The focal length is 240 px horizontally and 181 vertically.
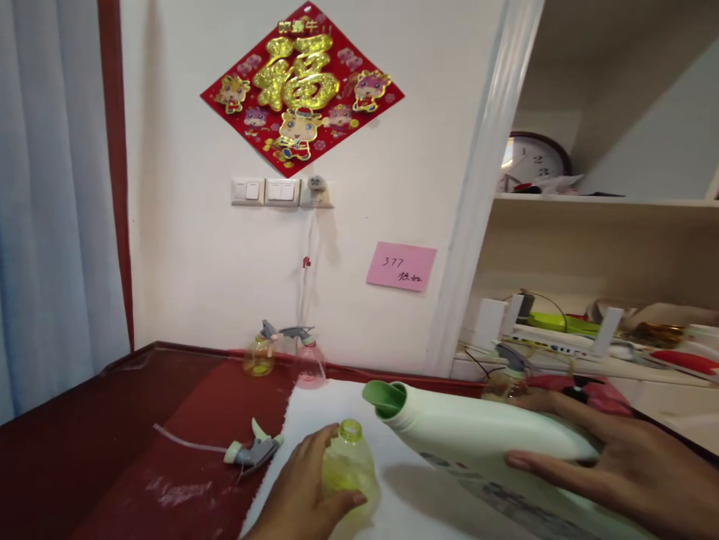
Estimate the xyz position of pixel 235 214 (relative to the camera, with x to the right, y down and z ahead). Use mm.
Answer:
(-309, -183, 532)

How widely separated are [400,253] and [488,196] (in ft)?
0.78

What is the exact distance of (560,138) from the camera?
1.40 meters

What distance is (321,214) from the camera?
1.829ft

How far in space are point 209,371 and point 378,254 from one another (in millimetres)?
579

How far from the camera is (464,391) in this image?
66.6cm

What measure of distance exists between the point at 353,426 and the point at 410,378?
0.37 meters

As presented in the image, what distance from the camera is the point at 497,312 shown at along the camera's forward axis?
0.70 meters

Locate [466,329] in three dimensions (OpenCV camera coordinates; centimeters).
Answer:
(29.7, 22.7, 77.8)

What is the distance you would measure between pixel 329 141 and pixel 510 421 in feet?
2.16

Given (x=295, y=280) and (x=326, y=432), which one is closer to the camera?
(x=326, y=432)

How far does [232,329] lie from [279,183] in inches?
20.43

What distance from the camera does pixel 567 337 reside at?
86.4 cm

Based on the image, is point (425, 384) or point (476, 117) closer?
point (476, 117)

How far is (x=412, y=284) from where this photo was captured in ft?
2.03

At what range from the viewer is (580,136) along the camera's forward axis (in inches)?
36.52

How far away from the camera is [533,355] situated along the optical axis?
2.528 ft

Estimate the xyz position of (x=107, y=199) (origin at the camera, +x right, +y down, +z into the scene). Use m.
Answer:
(-0.539, -0.202, 0.398)

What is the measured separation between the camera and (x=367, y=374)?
2.069 feet

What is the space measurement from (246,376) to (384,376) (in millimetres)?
349

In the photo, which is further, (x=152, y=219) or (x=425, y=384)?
(x=425, y=384)
